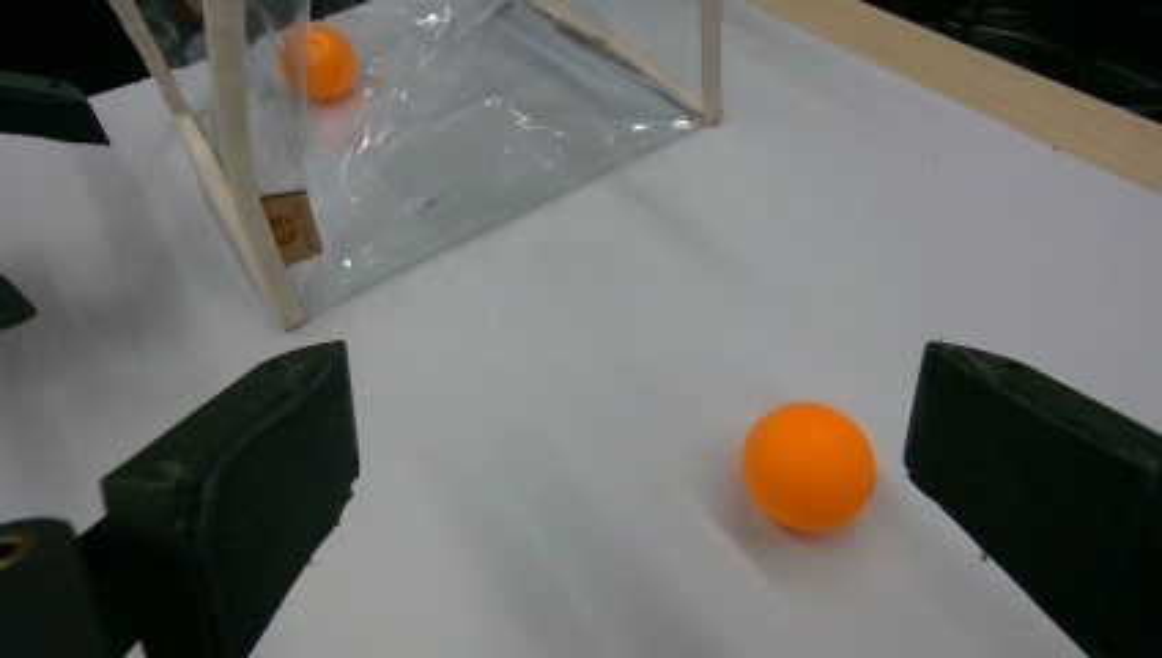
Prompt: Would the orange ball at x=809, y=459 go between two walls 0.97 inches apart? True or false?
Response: false

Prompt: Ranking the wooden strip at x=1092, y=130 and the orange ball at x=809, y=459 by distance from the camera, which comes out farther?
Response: the wooden strip

